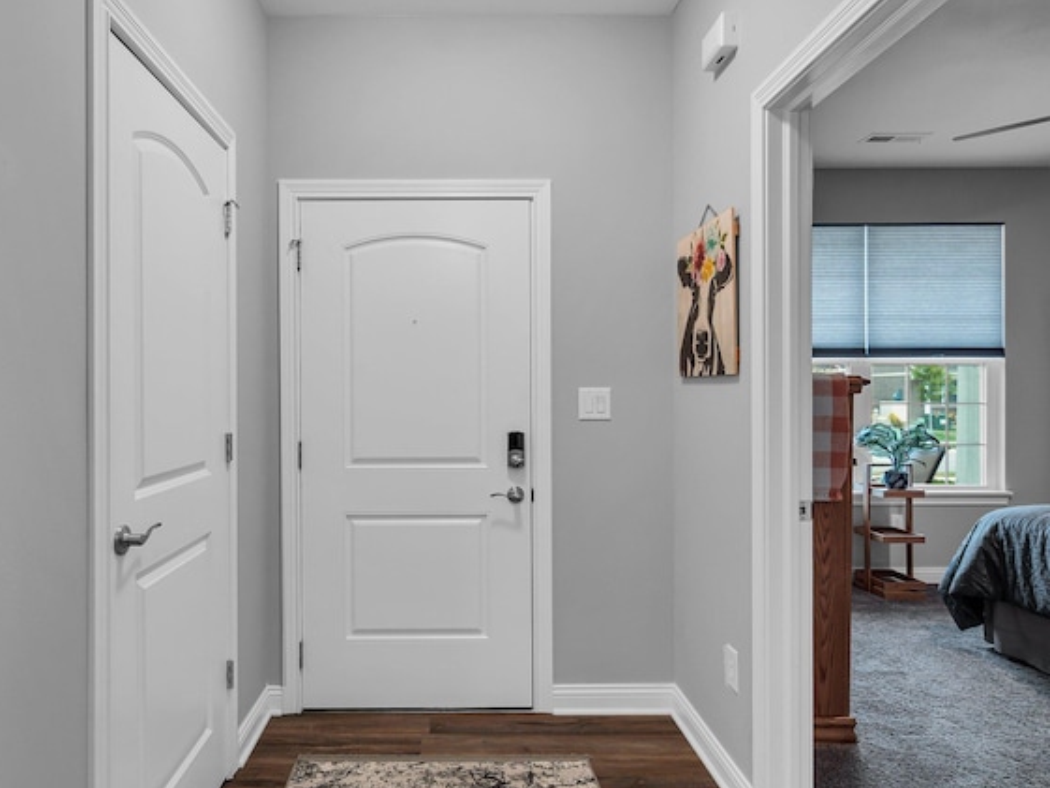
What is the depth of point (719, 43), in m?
2.45
